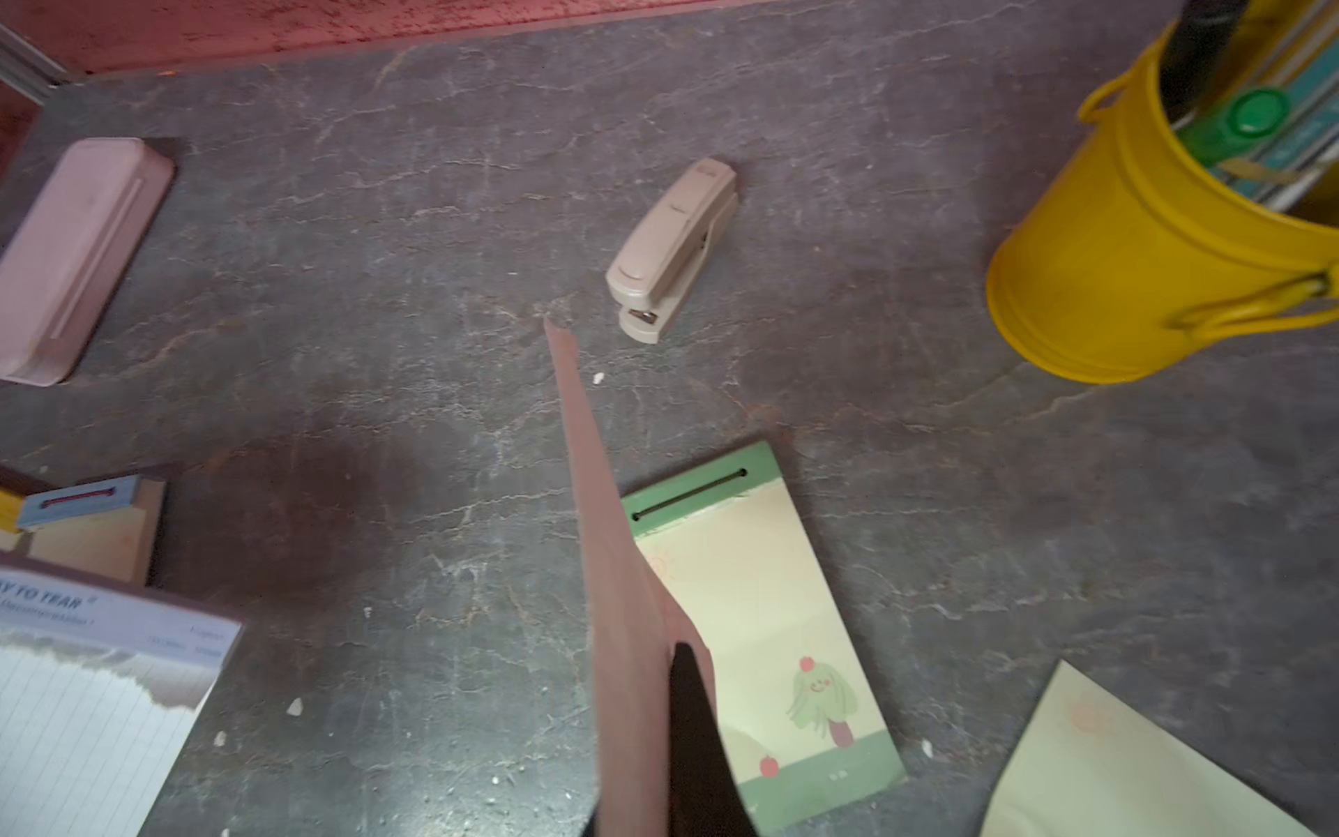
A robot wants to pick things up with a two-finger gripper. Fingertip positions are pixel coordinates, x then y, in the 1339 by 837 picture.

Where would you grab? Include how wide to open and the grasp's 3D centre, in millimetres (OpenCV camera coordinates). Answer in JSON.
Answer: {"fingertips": [[610, 255], [751, 246]], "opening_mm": 86, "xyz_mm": [11, -89, 282]}

